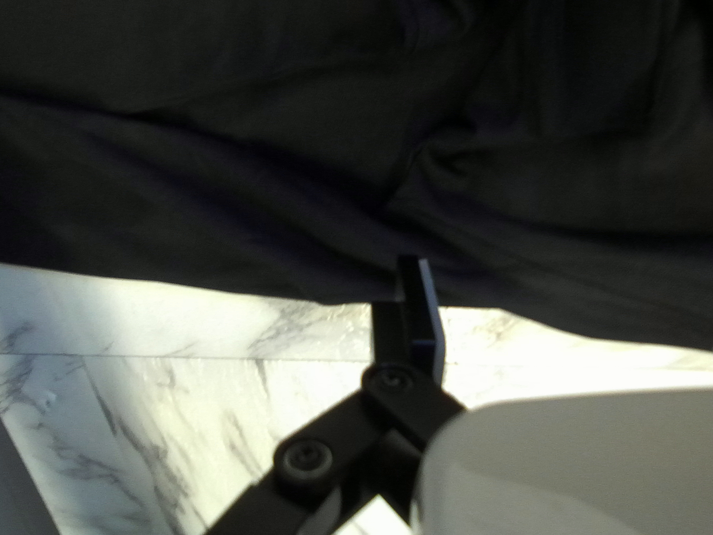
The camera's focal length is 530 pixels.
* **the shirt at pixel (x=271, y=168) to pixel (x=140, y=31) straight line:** 0.095 m
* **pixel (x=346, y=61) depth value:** 0.235 m
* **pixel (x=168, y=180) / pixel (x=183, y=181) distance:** 0.010 m
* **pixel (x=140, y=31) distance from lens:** 0.271 m
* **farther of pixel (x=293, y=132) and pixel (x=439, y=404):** Pixel (x=293, y=132)
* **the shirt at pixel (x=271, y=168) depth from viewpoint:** 0.268 m
